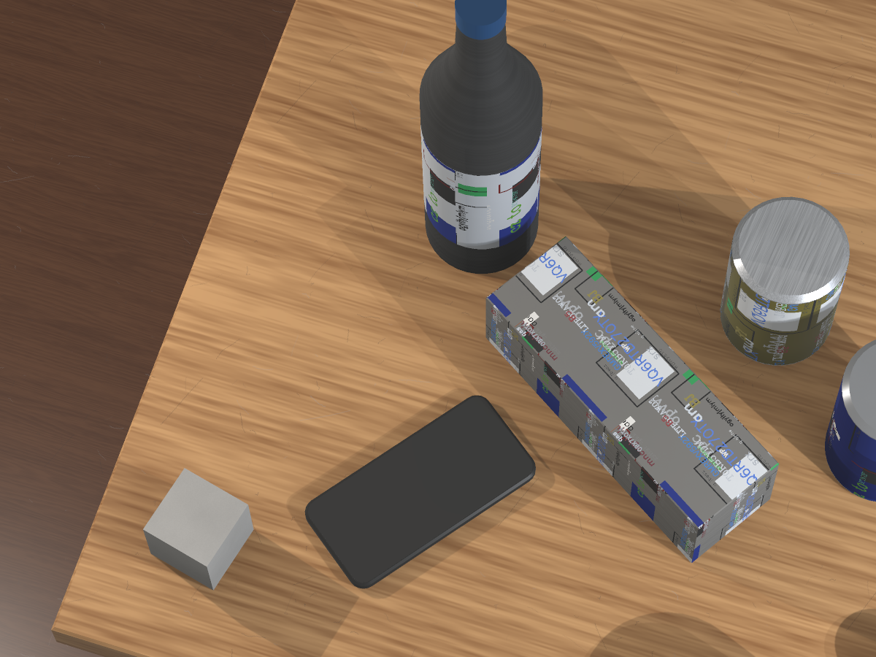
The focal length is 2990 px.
(1) Depth estimate for the can @ (783, 280), please. I need it in meters. Leave out the unit.
Solution: 1.87
(2) distance camera the box @ (629, 398)
I need it in meters. Leave out the unit.
Solution: 1.88
(3) What's the depth to the spot at pixel (666, 496) (meters)? Leave out the unit.
Solution: 1.86
